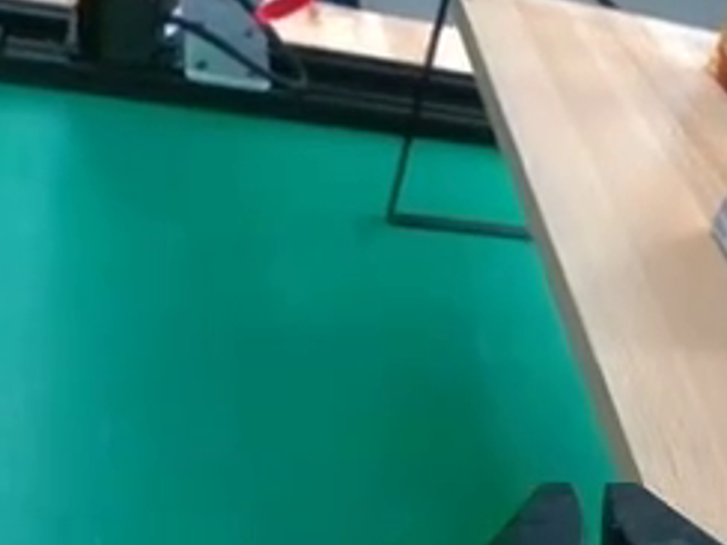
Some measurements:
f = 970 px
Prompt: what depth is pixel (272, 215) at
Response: 55.1 cm.

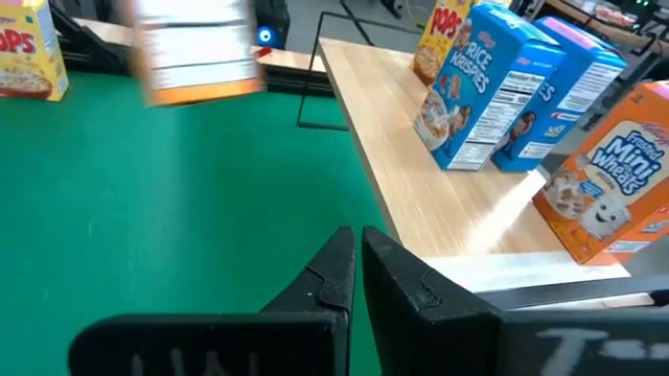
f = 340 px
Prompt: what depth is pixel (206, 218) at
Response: 38.1 cm.

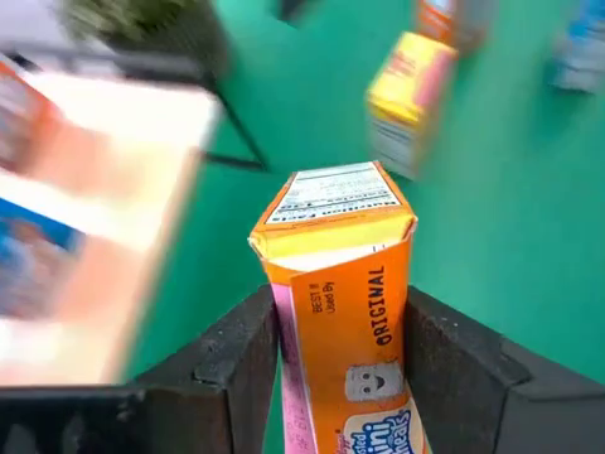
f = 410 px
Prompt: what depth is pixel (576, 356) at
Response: 35.5 cm.

